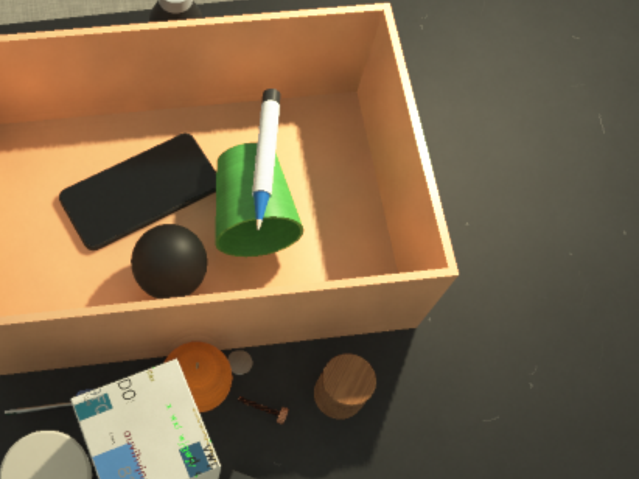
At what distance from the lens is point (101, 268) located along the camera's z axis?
718 mm

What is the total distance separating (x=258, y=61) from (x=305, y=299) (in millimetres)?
257

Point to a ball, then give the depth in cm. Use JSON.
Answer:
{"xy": [168, 262], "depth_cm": 66.2}

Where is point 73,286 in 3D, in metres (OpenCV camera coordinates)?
(-0.221, 0.042, 0.706)

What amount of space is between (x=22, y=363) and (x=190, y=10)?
34.3 cm

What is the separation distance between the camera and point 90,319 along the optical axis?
1.917ft

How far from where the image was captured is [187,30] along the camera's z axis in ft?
2.319

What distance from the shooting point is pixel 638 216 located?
0.830 m

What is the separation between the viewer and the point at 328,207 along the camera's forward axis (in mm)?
780

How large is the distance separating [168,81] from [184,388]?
0.368m

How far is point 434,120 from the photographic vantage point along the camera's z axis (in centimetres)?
84.5

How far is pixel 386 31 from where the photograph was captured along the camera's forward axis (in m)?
0.737

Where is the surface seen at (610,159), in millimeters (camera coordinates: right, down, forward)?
(283, -77, 855)

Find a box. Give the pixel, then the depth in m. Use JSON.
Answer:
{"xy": [150, 448], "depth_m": 0.471}

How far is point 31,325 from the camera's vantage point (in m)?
0.574

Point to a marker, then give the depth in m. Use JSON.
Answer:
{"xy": [266, 153], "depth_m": 0.691}
